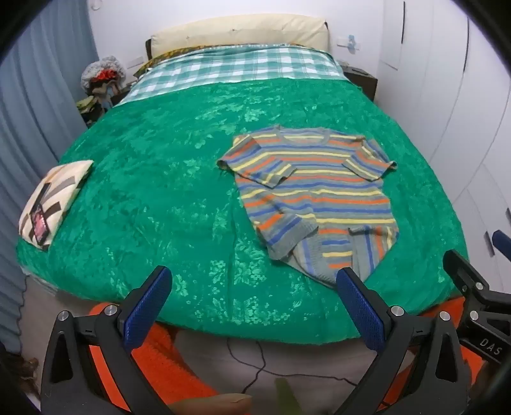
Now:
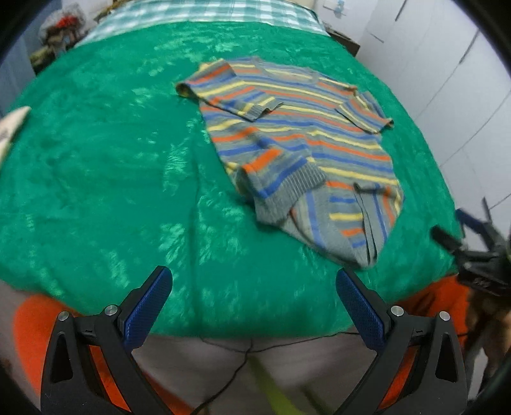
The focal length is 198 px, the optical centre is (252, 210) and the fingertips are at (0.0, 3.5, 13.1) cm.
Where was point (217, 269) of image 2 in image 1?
[244, 288]
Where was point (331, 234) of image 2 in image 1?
[321, 267]
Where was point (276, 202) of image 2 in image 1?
[279, 247]
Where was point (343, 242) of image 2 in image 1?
[331, 272]
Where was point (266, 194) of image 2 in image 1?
[272, 243]
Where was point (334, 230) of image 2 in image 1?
[324, 265]
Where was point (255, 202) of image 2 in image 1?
[267, 248]
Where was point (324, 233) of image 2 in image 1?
[316, 267]
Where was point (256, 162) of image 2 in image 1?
[266, 223]
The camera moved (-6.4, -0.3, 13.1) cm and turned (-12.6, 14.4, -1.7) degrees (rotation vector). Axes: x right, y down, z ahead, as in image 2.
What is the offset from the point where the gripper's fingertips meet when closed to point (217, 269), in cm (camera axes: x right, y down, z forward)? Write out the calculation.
Same point in image 1: (244, 288)
Lens distortion: too large to triangulate
Depth ≈ 20.9 cm
Right of the camera ≈ -3.9 cm
Down from the camera ≈ 6.5 cm
From the fingertips = (right, down, depth) - fingertips = (-3.9, 6.5, 20.9) - (0.0, 3.5, 13.1) = (-3.9, 3.0, 7.8) cm
Between the fingers? no
